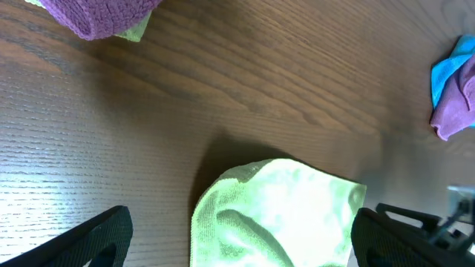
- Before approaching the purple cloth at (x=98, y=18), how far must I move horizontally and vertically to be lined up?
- 0.072 m left; 0.071 m up.
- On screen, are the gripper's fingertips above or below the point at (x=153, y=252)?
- Above.
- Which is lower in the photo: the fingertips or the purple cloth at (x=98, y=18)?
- The fingertips.
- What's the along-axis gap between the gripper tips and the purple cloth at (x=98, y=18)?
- About 0.065 m.
